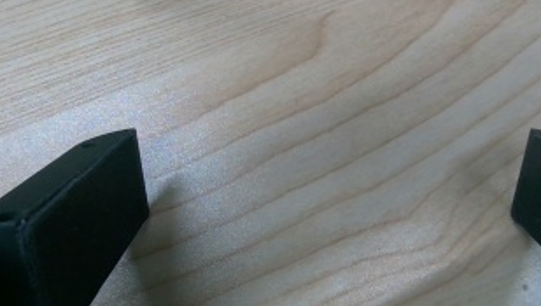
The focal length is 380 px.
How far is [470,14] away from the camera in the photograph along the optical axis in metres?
0.157

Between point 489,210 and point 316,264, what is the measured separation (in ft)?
0.211

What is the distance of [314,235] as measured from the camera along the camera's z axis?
0.130 metres

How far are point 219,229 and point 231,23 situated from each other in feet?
0.290

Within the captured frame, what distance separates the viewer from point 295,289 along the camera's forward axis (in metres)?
0.125

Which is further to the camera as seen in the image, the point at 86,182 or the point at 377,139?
the point at 377,139

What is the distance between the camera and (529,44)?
0.493ft

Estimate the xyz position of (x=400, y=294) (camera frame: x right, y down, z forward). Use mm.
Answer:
(42, 46, 122)

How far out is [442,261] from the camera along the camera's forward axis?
0.407 feet

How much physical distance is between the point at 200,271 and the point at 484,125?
11.7 cm

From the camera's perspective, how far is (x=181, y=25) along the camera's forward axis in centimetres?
16.4

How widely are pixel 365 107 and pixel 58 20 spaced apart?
137 millimetres

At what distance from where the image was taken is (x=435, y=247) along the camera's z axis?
12.6 centimetres

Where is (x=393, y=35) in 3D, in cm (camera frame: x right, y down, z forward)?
(5.1, -4.9, 15.4)

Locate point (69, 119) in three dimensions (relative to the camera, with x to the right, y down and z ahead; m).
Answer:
(-0.077, -0.013, 0.151)

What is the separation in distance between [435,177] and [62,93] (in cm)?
14.8

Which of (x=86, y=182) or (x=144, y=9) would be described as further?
(x=144, y=9)

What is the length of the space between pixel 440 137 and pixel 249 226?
0.078m

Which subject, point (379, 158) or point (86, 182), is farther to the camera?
point (379, 158)

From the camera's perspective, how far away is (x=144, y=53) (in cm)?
16.0

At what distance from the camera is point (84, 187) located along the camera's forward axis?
0.073 meters
